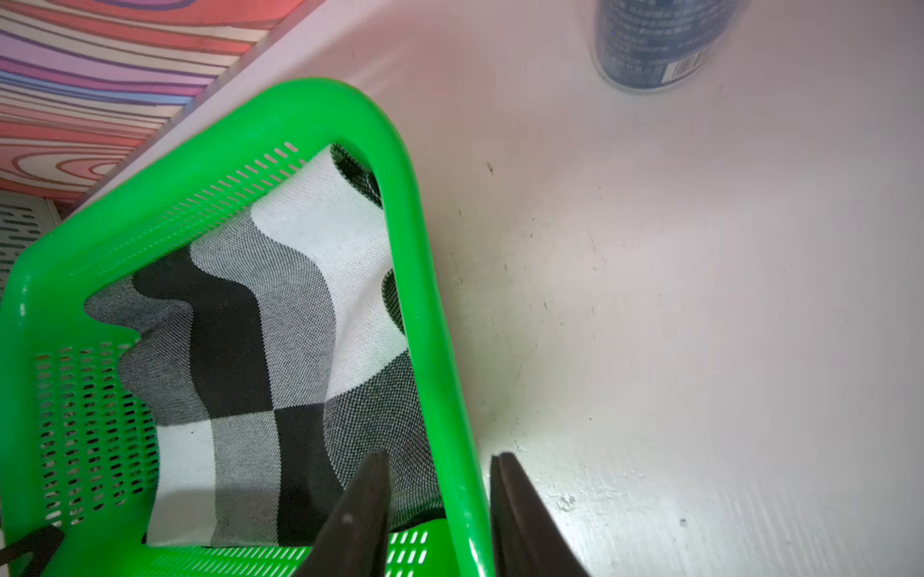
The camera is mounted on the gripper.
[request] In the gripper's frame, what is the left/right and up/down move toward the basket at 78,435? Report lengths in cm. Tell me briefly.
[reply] Move 31.6cm to the left and 14.0cm down.
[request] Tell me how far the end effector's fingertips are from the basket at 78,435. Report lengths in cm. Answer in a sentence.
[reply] The Euclidean distance from the gripper fingertips to the basket at 78,435 is 36.8cm.
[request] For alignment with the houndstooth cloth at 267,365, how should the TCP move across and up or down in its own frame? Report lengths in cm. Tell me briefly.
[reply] The gripper should go 13.6cm to the left and 6.7cm down.
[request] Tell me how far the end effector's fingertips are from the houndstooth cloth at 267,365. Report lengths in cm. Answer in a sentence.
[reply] The Euclidean distance from the gripper fingertips to the houndstooth cloth at 267,365 is 19.7cm.
